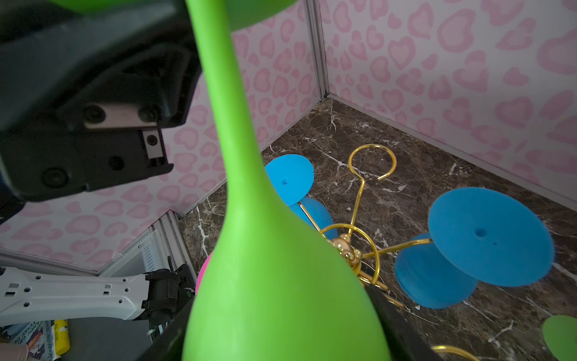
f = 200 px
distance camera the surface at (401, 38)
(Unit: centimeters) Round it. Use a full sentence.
In camera coordinates, the surface at (401, 38) has a depth of 49 cm.
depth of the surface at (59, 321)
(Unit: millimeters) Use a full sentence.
From the lens, the surface at (59, 321) is about 568 mm away.
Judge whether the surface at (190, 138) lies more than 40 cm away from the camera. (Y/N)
Y
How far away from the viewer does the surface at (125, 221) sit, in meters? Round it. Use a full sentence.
The surface at (125, 221) appears at a camera distance of 0.64 m.
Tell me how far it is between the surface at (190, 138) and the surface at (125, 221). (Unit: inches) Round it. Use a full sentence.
Measured in 3D, the distance from the surface at (190, 138) to the surface at (125, 221) is 13 in.
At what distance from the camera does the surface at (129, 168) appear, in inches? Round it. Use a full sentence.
The surface at (129, 168) has a depth from the camera of 4 in.
